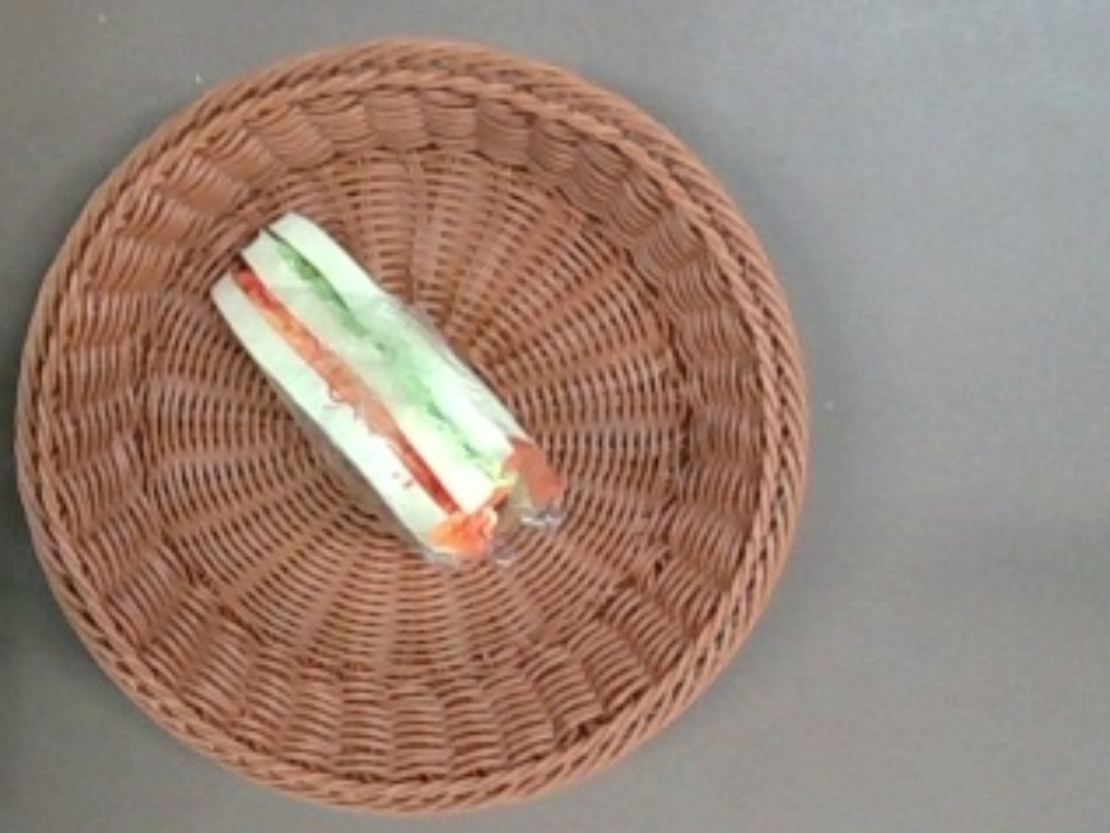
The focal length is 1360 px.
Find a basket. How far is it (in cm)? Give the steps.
Position in the image: (653, 593)
Edges: (35, 550), (785, 310)
Span in the image = √((785 − 35)² + (550 − 310)²) = 787 px
Actual span ≈ 29.2 cm
Distance from the camera = focal length × actual span / span in the image = 1360 × 29.2 / 787 = 50.5 cm
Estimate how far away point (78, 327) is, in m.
0.506
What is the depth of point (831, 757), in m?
0.583
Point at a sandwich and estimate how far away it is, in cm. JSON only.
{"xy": [386, 383], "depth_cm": 45.9}
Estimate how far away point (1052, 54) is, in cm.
51.4
